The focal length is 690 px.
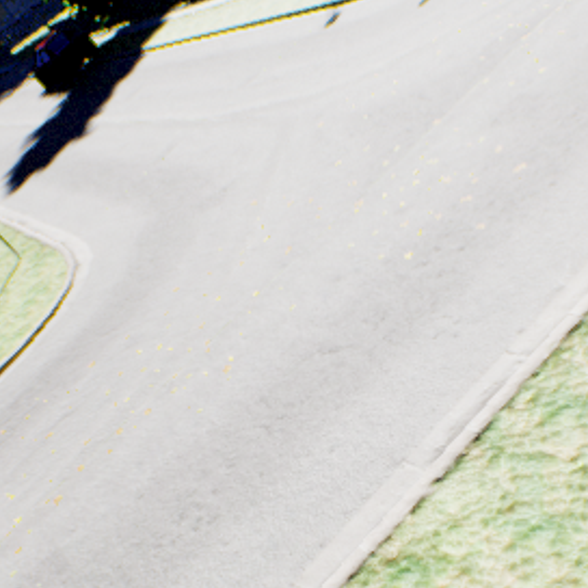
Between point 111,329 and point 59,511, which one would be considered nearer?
point 59,511

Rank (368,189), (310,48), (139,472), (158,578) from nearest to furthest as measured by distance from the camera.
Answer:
(158,578) < (139,472) < (368,189) < (310,48)

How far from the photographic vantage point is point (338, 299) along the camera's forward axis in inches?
320

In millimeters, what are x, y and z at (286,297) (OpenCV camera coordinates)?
(-73, 94, 8819)

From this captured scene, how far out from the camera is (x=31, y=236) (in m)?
17.5

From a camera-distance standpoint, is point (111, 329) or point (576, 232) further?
point (111, 329)

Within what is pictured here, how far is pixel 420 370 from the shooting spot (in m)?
6.40

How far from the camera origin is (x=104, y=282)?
12724mm

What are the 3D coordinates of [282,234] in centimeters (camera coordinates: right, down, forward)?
(-14, -76, 1027)

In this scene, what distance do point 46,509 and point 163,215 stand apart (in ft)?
22.8

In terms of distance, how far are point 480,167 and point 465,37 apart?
4.37 meters

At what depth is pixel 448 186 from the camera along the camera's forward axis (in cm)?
876

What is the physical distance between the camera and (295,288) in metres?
8.87

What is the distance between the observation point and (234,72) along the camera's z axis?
755 inches

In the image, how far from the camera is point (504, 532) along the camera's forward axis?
4.41m

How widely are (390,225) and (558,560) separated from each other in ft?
17.6

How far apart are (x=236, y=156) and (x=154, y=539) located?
888 cm

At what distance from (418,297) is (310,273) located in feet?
6.52

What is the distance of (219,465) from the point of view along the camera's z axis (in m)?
6.90

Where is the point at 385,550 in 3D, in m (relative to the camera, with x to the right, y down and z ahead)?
(0.68, 1.89, 4.83)

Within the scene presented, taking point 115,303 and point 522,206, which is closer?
point 522,206

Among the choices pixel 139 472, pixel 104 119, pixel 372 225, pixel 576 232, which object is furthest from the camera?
pixel 104 119

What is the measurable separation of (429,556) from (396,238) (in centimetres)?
461
